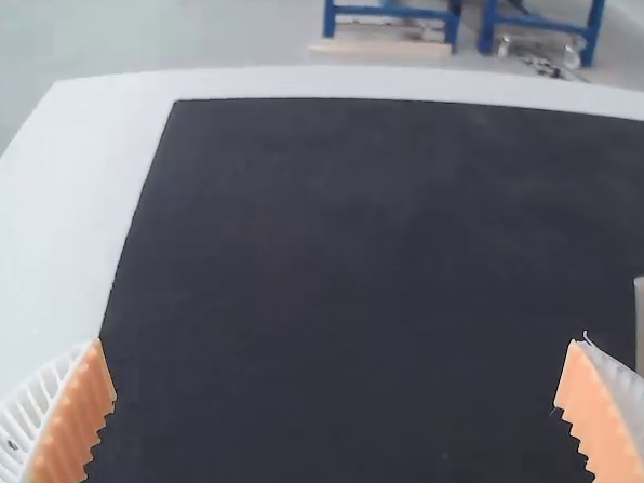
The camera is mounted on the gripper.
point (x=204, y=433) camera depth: 0.43 m
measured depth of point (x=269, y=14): 3.76 m
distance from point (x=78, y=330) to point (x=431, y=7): 3.70 m
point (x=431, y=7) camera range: 3.67 m
